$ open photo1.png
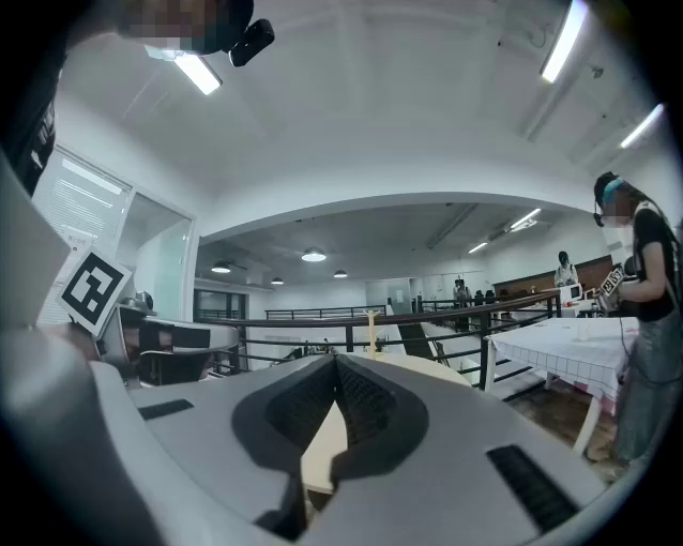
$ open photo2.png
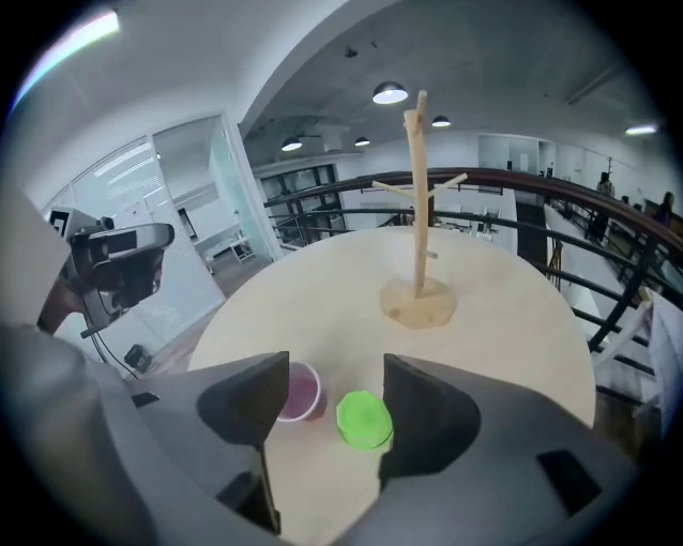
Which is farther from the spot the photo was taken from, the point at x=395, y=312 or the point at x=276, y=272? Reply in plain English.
The point at x=276, y=272 is the more distant one.
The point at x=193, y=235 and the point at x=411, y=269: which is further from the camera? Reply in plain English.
The point at x=193, y=235, by depth.
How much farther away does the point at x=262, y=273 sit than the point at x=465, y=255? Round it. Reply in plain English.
Just about 0.2 m.
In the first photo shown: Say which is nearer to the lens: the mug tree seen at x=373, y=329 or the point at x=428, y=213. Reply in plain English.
Going with the mug tree seen at x=373, y=329.
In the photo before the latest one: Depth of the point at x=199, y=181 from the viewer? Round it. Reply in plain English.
The point at x=199, y=181 sits about 1.7 m away.
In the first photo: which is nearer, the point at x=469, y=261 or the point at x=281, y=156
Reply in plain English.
the point at x=281, y=156
